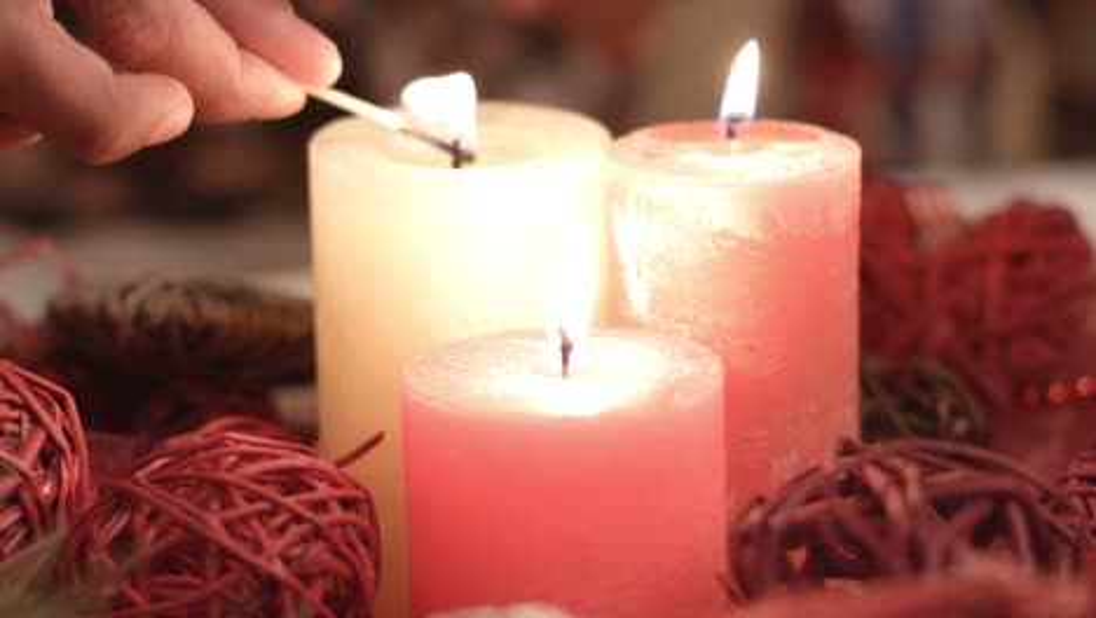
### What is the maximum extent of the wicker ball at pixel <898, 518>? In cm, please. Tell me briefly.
It's about 6.9 cm long.

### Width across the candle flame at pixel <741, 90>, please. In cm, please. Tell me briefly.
About 0.7 cm across.

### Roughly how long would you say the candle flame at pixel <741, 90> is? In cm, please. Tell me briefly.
Maybe 2.5 cm.

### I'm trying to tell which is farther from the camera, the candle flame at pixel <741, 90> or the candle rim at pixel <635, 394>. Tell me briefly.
The candle flame is the more distant one.

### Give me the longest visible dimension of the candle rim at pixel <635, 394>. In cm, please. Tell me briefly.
I make the candle rim at pixel <635, 394> about 7.4 cm.

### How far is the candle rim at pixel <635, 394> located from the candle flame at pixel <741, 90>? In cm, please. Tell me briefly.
The distance is about 12.7 cm.

